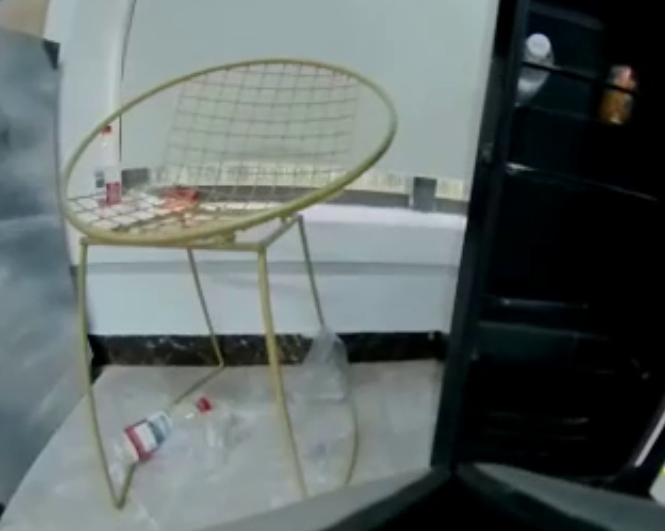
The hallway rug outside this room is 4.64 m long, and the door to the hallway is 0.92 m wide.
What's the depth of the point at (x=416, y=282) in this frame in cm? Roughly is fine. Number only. 79
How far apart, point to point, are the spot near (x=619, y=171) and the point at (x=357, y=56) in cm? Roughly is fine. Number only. 74
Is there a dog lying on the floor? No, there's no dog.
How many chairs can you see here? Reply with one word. One
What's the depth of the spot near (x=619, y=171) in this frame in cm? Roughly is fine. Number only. 49
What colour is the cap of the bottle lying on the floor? It's red.
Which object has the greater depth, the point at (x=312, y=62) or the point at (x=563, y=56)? point at (x=312, y=62)
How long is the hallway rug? The hallway rug is 4.64 m long.
